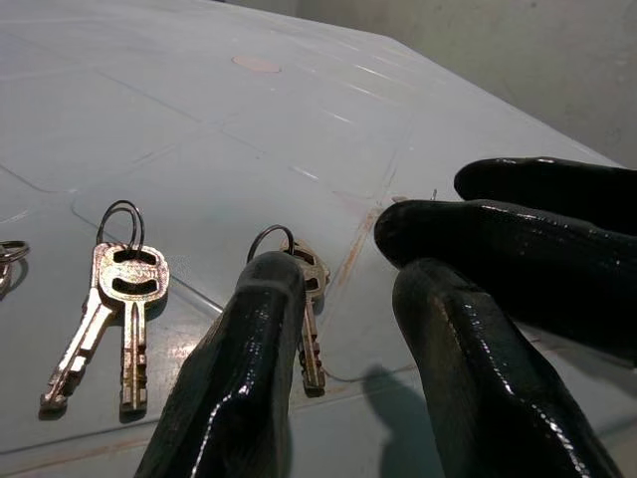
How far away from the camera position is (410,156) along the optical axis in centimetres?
29.0

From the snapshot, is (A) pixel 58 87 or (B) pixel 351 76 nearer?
(A) pixel 58 87

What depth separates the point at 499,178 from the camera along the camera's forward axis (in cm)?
14.3

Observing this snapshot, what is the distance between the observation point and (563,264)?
0.267 feet

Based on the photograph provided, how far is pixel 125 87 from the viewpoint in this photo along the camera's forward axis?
0.27 metres

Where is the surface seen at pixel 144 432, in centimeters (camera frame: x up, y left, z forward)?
(-4.6, 4.4, 9.5)

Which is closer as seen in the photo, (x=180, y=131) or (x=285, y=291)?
(x=285, y=291)

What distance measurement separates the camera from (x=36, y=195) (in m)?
0.15

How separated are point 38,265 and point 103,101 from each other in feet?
0.50

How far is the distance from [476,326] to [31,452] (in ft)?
0.31

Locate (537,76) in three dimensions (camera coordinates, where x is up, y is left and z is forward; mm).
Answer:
(340, -439, 842)

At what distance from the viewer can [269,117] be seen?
0.934 feet

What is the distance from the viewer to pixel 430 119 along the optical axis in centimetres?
39.4

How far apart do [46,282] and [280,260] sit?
0.251 feet

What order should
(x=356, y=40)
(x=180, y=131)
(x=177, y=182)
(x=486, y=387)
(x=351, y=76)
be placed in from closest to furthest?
(x=486, y=387) < (x=177, y=182) < (x=180, y=131) < (x=351, y=76) < (x=356, y=40)

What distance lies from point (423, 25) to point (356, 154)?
2.983ft

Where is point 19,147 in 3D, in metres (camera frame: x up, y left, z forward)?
(0.040, 0.136, 0.174)

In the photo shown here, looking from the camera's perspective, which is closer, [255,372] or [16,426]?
[255,372]

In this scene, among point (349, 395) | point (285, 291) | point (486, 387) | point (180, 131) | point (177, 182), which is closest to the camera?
point (486, 387)

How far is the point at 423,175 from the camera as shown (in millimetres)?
267

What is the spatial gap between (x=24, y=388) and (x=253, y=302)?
0.07 meters

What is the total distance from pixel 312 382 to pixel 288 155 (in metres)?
0.15

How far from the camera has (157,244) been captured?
0.15m
